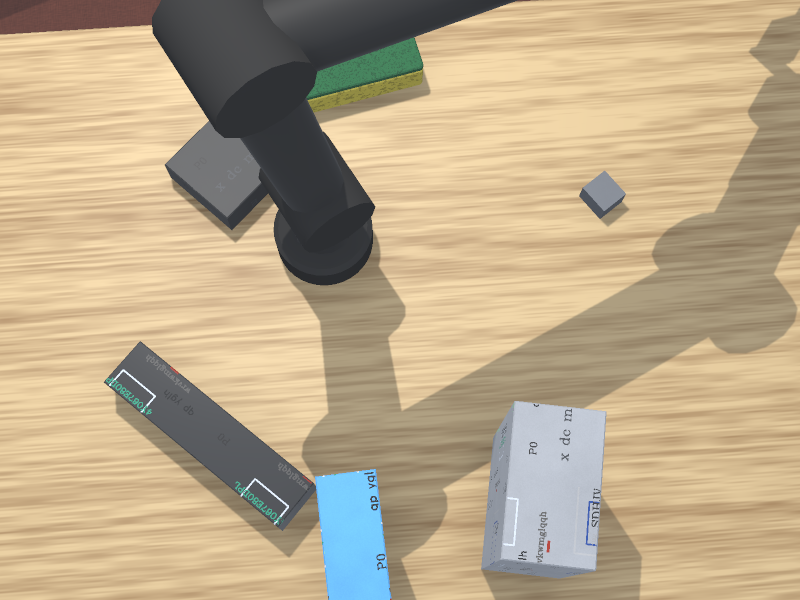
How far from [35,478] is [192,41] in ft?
1.450

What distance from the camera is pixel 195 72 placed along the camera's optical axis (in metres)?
0.545

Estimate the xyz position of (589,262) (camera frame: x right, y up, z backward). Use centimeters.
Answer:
(15.2, 3.0, -90.2)

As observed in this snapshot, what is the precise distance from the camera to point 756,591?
0.834 meters

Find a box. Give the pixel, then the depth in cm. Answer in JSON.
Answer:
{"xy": [545, 491], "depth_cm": 69.8}

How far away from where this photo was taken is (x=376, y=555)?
0.660 metres

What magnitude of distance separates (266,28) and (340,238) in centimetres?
28.6

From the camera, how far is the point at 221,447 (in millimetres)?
822

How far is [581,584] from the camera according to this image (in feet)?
2.736

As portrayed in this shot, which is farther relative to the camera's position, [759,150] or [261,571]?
[759,150]

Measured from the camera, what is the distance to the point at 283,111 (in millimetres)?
580

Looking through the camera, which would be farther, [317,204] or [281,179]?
[317,204]

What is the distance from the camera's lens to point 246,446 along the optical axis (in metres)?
0.822

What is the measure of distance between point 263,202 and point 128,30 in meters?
0.196

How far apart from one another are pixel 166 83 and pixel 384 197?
21.0 cm

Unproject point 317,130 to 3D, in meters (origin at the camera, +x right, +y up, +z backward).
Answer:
(-0.050, 0.102, -0.676)

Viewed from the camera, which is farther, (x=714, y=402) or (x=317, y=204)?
(x=714, y=402)

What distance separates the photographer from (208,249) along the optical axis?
90.2 centimetres
